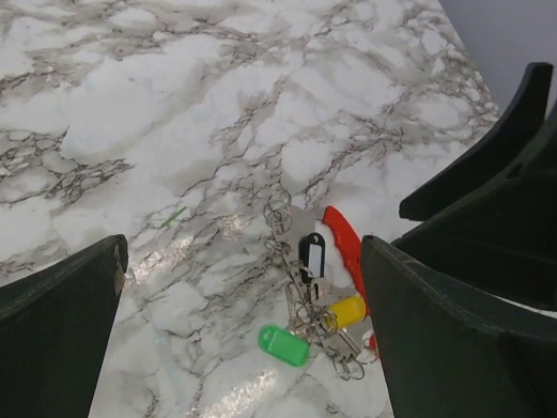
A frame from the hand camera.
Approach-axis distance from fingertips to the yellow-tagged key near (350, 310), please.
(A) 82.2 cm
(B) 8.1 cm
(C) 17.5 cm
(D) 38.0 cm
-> (B) 8.1 cm
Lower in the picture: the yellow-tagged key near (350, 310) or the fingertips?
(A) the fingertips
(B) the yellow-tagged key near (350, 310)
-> (B) the yellow-tagged key near (350, 310)
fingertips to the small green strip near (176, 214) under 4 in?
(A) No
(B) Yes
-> (A) No
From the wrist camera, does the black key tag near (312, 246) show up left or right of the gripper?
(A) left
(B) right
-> (B) right
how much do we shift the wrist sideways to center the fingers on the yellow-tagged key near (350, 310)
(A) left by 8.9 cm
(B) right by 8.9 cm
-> (B) right by 8.9 cm
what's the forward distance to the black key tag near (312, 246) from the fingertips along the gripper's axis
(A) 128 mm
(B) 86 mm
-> (A) 128 mm
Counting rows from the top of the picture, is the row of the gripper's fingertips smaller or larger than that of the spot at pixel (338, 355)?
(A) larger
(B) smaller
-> (B) smaller
